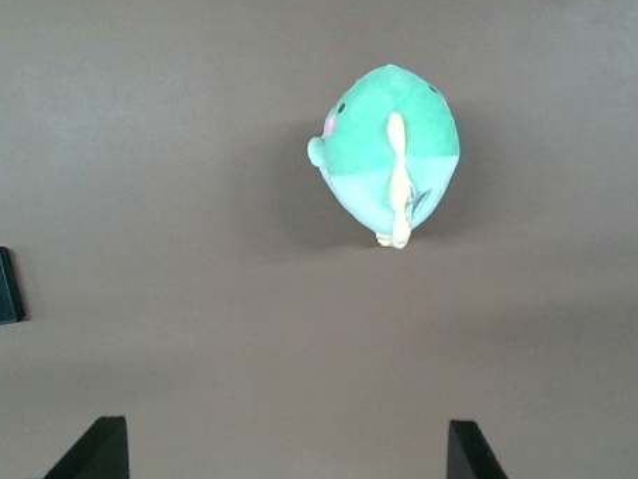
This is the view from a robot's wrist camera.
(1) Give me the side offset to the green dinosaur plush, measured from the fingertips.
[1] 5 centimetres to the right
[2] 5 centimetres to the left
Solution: 1
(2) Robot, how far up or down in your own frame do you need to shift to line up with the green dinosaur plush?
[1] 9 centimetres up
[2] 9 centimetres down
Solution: 1
